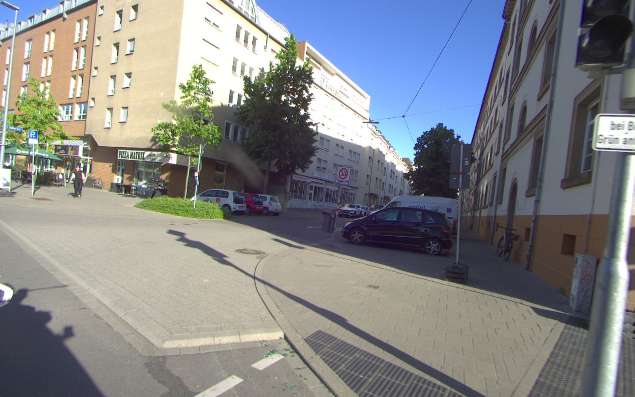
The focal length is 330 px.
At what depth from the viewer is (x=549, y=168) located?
29.3 feet

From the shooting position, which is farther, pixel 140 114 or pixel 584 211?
pixel 140 114

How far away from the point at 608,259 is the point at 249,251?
24.2 ft

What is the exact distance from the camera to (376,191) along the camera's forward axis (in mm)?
60450

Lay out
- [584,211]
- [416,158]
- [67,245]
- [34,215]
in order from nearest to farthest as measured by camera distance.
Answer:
[584,211] < [67,245] < [34,215] < [416,158]

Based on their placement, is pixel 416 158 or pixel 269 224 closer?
pixel 269 224

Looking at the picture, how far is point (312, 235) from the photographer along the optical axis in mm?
14653

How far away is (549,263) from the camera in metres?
7.98

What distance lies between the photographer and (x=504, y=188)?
57.6 ft

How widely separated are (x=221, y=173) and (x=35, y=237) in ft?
77.1

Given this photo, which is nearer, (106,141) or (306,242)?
(306,242)

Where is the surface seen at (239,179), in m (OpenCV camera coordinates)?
(-7.80, -2.64, 32.15)

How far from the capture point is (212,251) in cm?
797

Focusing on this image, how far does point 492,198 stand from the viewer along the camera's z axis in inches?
833

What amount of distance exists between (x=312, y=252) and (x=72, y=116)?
1435 inches

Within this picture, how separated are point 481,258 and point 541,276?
311 cm

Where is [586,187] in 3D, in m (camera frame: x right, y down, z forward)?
(5.18, -0.37, 6.31)

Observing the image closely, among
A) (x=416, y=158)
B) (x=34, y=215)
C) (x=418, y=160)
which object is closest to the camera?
(x=34, y=215)

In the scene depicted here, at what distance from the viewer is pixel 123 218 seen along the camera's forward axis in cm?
1263

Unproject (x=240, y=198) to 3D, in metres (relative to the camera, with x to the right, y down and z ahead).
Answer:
(-4.82, -0.52, 20.18)

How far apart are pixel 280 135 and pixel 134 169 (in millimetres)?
13921

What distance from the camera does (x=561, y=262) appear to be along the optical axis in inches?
283

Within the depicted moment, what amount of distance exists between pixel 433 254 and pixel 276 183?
1179 inches
